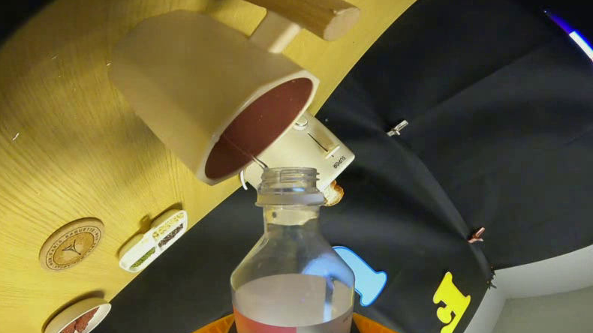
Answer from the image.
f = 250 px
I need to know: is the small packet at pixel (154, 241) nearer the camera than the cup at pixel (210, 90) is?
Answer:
No
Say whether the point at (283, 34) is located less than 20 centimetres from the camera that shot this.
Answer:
Yes
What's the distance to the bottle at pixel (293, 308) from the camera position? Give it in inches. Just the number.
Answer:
3.2
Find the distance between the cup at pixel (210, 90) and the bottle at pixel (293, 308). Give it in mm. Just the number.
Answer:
103
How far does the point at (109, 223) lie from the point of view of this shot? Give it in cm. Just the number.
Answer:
22.2
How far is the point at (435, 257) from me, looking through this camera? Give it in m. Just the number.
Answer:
0.943
